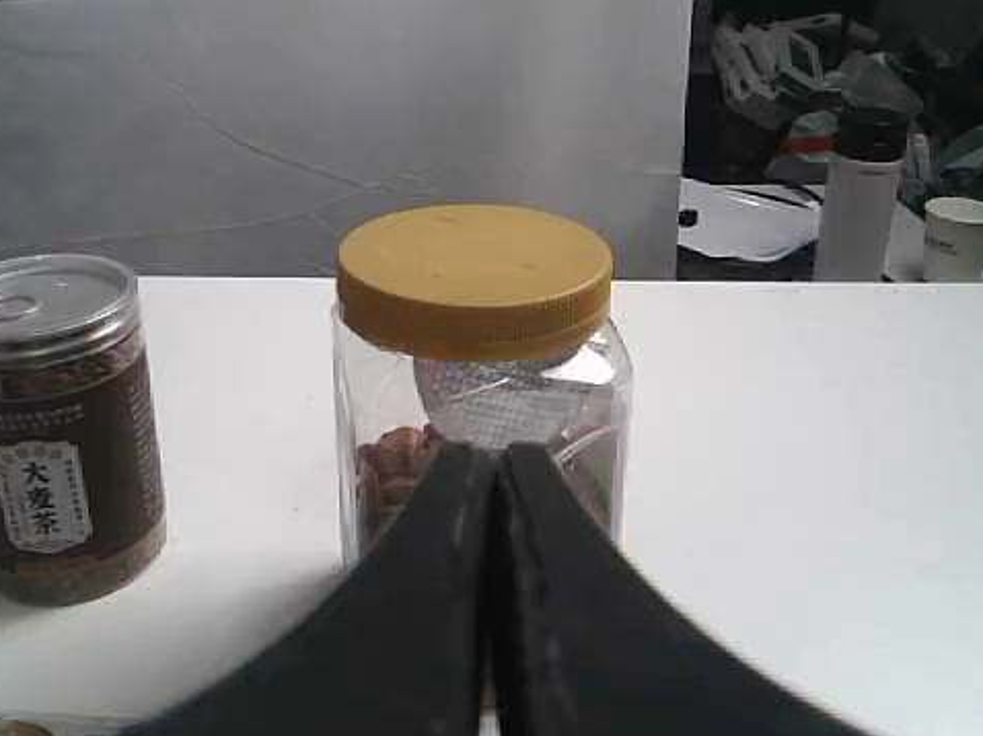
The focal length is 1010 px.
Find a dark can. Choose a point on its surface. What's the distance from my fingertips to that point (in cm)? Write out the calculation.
Where the fingertips would meet: at (489, 571), depth ≈ 12.0 cm
Dark can: at (46, 426), depth ≈ 38.7 cm
Ahead = object depth − fingertip depth = 38.7 − 12.0 = 26.7 cm
Right of the fingertips ≈ -16.5 cm
Down from the fingertips ≈ 1.9 cm
Total distance = √(ahead² + right² + down²) = √(26.7² + (-16.5)² + 1.9²) = 31.4 cm
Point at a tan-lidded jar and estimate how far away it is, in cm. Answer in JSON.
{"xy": [474, 278], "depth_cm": 32.6}
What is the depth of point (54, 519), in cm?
40.4
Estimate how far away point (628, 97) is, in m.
0.956
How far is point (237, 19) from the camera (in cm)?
95.6
